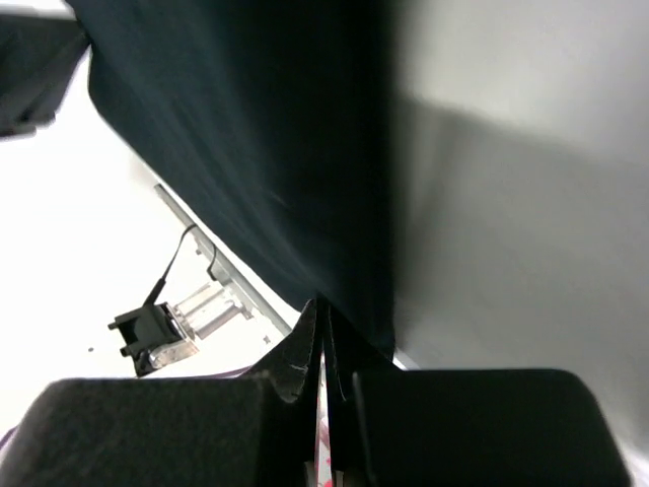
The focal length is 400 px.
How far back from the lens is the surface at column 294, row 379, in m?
It's roughly 0.076 metres from the lens.

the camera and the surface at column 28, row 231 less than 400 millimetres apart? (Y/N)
N

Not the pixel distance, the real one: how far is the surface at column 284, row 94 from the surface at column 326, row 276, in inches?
Looks like 2.7 inches.

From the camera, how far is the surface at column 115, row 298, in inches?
Around 34.3 inches.

